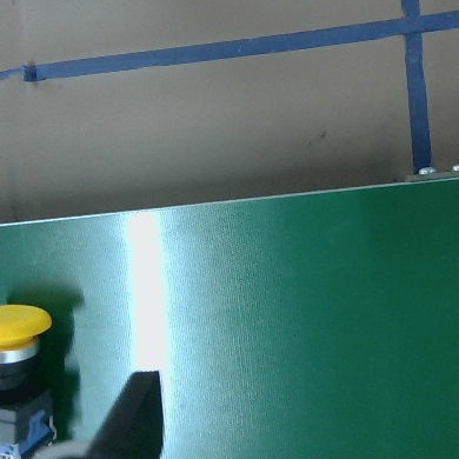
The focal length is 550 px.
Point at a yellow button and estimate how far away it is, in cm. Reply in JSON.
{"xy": [1, 327], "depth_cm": 25.5}
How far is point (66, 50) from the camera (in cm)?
34.2
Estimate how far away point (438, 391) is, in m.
0.24
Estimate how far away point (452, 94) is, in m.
0.30
